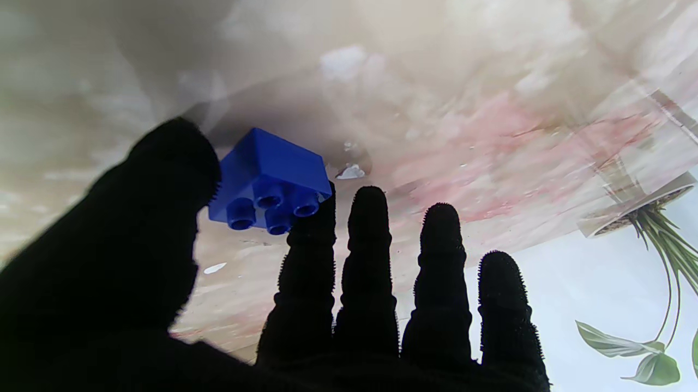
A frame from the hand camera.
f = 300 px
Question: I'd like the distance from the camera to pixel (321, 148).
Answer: 13.0 cm

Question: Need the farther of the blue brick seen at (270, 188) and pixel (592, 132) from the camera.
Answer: pixel (592, 132)

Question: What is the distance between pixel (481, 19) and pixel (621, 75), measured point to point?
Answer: 11.4 cm

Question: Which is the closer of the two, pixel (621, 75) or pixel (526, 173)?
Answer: pixel (621, 75)

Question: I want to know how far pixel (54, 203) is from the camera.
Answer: 10.8 cm

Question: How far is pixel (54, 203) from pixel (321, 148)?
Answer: 10.2 cm

